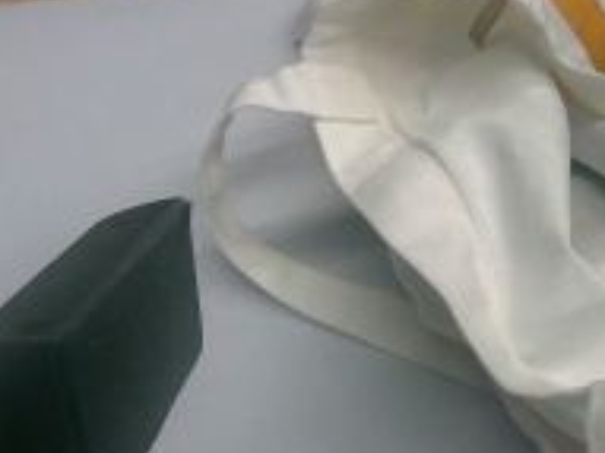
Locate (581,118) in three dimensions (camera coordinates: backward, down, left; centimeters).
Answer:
(-30.1, -4.9, -12.7)

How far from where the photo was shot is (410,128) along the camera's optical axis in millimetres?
259

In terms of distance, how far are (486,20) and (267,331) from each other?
0.148 m

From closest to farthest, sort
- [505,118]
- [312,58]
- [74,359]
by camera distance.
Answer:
[74,359], [505,118], [312,58]

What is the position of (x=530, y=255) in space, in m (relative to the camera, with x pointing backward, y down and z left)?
(-0.203, 0.009, -0.070)

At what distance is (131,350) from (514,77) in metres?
0.206

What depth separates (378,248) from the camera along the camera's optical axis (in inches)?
11.56

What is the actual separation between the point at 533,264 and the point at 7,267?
0.193 m

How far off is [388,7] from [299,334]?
0.424 ft

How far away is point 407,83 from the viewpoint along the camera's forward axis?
0.905 feet

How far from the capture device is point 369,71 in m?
0.275

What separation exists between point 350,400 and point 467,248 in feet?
0.247

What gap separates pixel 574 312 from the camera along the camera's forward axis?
0.642ft

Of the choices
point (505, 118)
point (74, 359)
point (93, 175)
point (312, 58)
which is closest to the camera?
point (74, 359)

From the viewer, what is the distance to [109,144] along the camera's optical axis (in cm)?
33.0

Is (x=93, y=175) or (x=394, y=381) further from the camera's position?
(x=93, y=175)

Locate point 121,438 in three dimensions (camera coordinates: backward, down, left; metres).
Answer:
(-0.083, 0.025, 0.021)

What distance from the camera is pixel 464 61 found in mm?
274

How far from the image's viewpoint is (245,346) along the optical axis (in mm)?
255

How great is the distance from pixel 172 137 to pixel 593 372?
22.1cm

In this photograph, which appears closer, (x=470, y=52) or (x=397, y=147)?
(x=397, y=147)

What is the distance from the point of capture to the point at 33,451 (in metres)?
0.075

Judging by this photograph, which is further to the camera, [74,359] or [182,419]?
[182,419]
